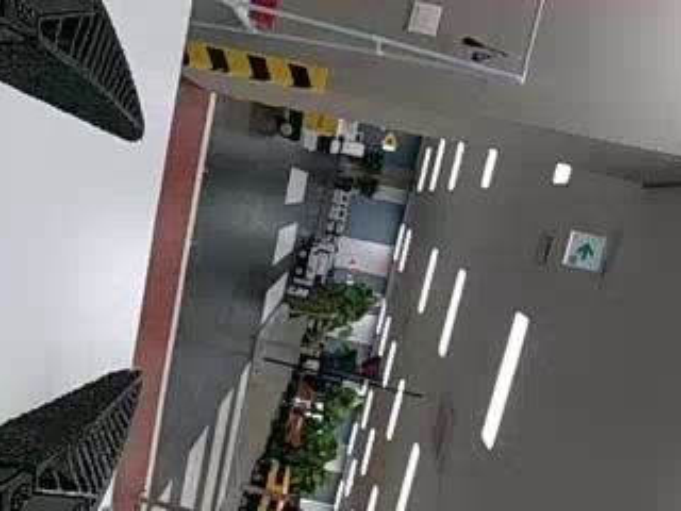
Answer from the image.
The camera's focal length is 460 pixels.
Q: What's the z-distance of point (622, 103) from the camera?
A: The depth is 1.954 meters.
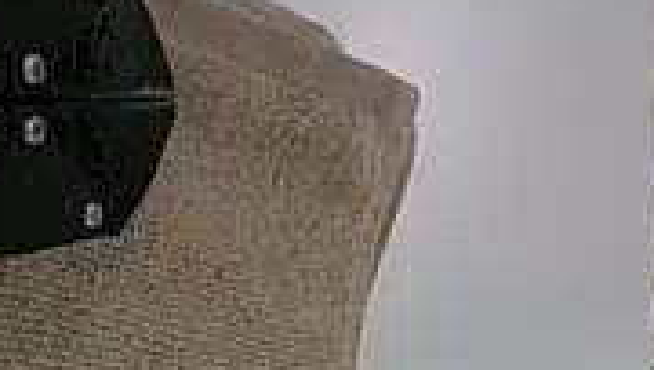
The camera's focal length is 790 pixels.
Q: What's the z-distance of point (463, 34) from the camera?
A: The depth is 0.346 meters.
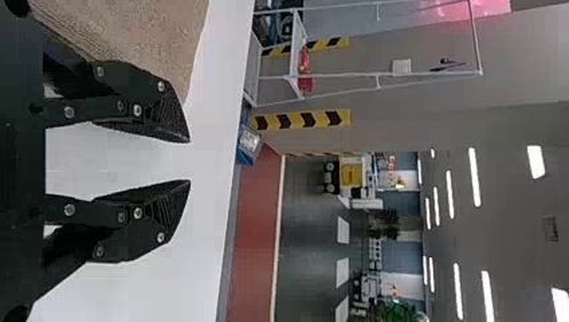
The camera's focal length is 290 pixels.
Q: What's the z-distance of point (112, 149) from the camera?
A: The depth is 0.264 meters.
